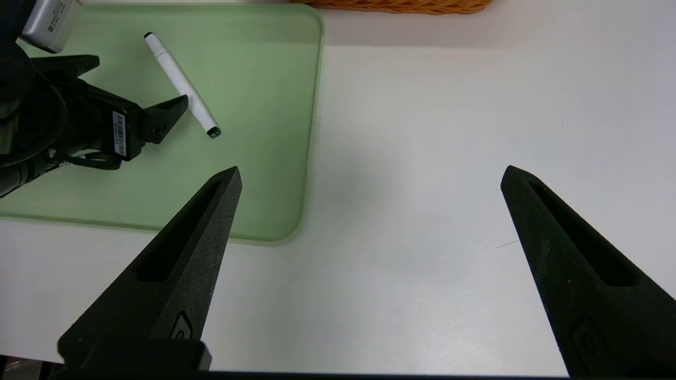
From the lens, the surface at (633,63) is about 0.348 meters away.
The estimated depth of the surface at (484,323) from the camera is 0.317 meters.
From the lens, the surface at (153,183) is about 0.376 meters away.
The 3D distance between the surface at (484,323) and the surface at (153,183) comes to 0.369 meters.
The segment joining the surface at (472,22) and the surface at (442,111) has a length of 0.110 meters.
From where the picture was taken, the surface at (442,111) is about 0.358 meters away.
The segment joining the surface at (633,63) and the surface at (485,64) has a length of 0.146 meters.
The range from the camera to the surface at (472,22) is 0.374 meters.
